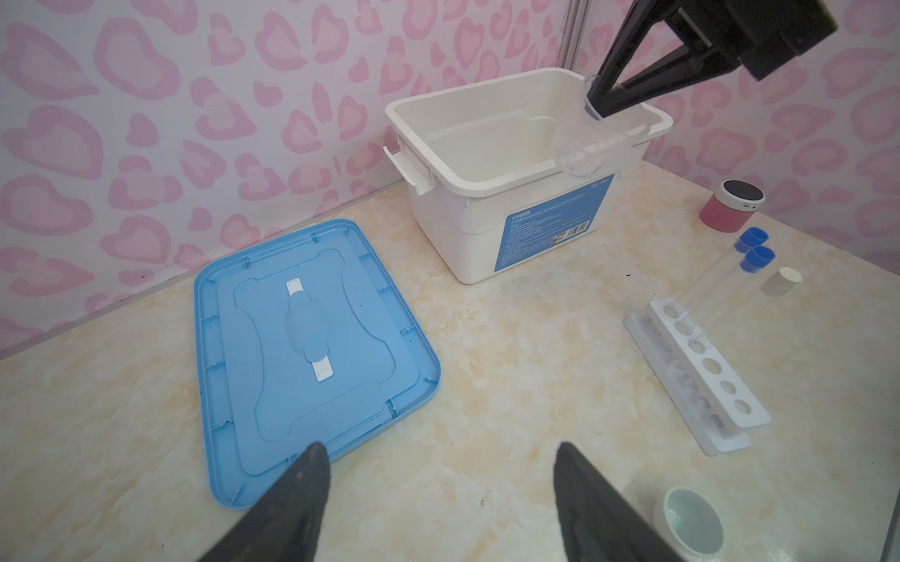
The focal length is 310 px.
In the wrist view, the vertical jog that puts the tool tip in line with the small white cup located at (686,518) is 21cm down.
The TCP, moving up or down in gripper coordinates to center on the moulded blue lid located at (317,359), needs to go 16cm down.
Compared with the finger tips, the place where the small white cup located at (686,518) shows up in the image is lower.
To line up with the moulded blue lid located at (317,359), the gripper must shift left.
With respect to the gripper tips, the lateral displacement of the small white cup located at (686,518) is 22cm to the right.
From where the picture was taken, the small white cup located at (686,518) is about 27cm away.
